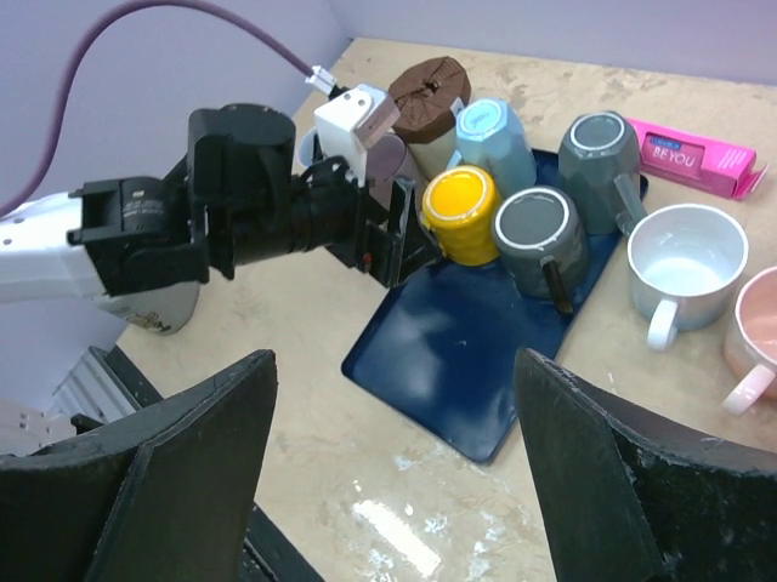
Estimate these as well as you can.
If this photo were rotated 90 degrees clockwise, would the dark grey mug @ [540, 239] end up nearer the top or bottom?
1: bottom
2: top
1: bottom
Suppose a hand passes sideways just in front of the lens, blocking the dark grey mug @ [540, 239] earlier than the pink mug @ [759, 312]. From which side, right or left, did it enter?
1: right
2: left
2: left
Suppose the pink mug @ [759, 312] moved straight down the image without any sideways drift. Would it end up in the left half of the frame?
1: yes
2: no
2: no
